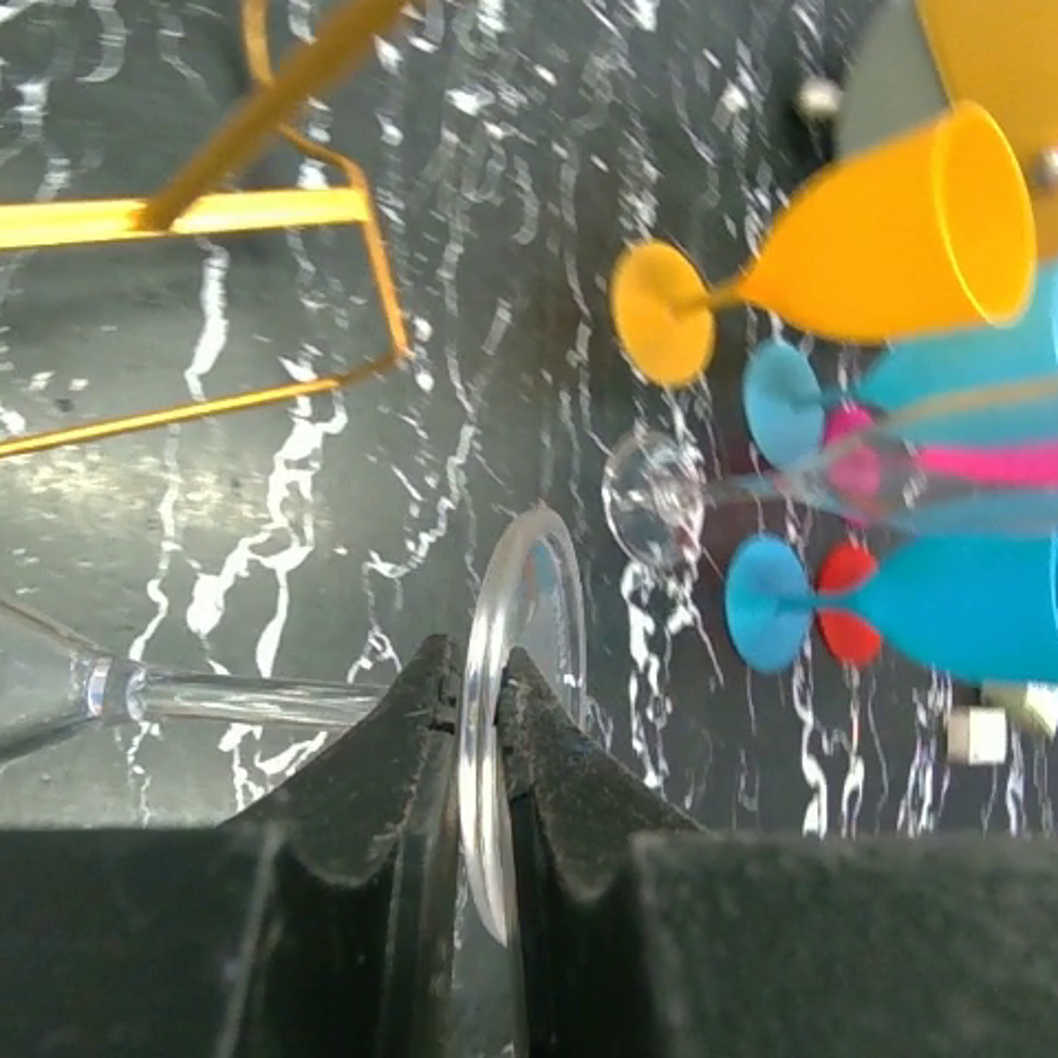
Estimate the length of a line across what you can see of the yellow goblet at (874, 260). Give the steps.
Real size ≈ 18.3 cm
Edge pixels: (636, 365), (1027, 193)
Apparent size = √((1027 − 636)² + (365 − 193)²) = 427 px
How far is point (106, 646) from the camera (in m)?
0.315
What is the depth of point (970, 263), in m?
0.405
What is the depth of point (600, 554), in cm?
45.7
